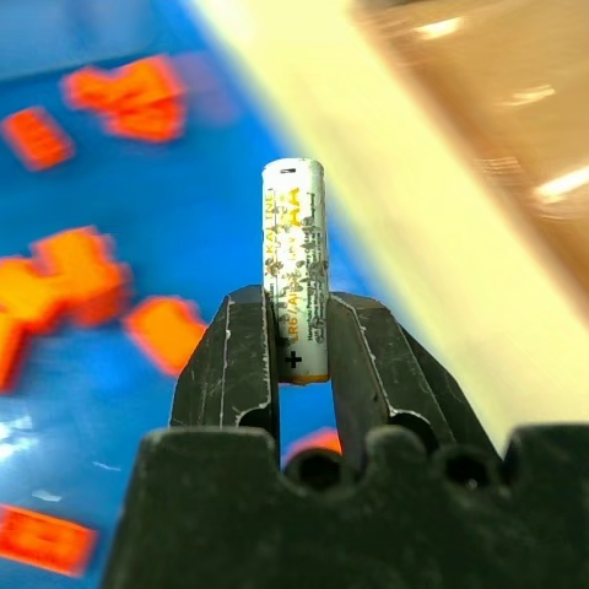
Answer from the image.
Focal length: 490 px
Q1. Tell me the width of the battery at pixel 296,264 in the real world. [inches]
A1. 0.6 inches.

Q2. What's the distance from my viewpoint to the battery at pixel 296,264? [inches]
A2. 4.2 inches.

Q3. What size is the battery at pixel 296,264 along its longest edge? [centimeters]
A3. 5.2 centimeters.

